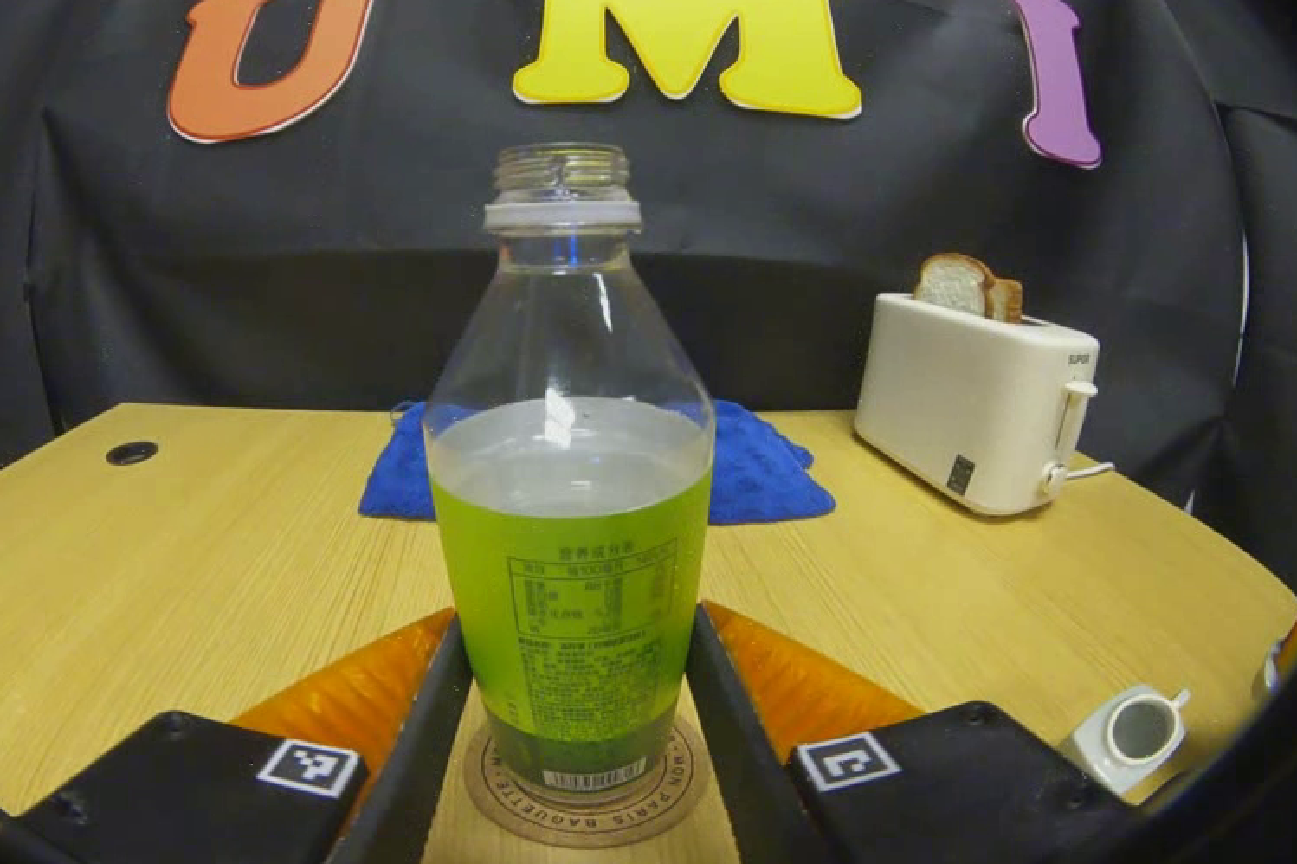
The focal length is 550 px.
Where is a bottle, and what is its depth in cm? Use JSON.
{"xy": [567, 412], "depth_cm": 8.9}
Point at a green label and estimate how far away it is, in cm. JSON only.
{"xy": [575, 586], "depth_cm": 8.7}
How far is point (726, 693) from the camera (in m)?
0.092
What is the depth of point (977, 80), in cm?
35.3
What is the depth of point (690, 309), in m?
0.451
